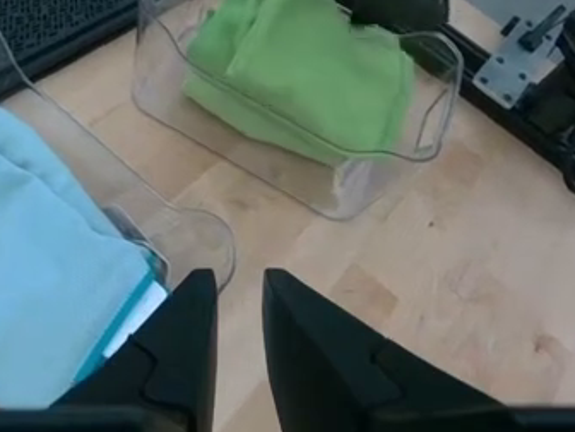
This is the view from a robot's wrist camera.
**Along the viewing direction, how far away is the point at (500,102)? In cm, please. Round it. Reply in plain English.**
Looking through the camera, the point at (500,102) is about 65 centimetres away.

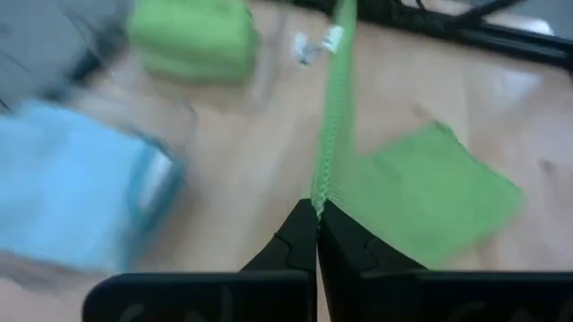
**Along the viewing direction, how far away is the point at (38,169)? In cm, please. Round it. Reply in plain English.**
Looking through the camera, the point at (38,169) is about 27 centimetres away.

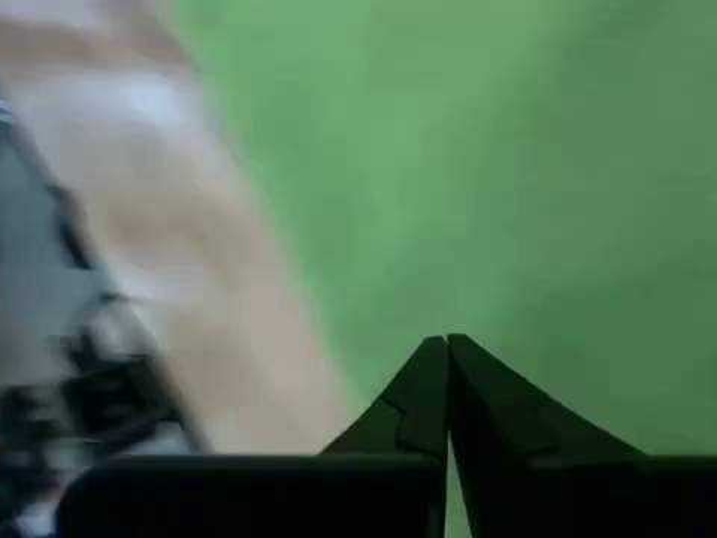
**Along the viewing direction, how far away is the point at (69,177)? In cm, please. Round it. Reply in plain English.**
Looking through the camera, the point at (69,177) is about 36 centimetres away.

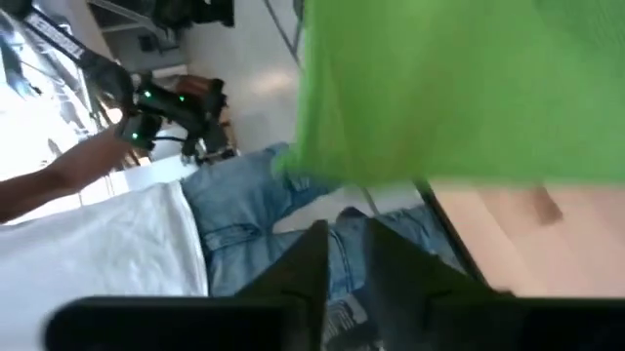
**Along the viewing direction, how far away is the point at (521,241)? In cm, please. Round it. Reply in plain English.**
Looking through the camera, the point at (521,241) is about 22 centimetres away.

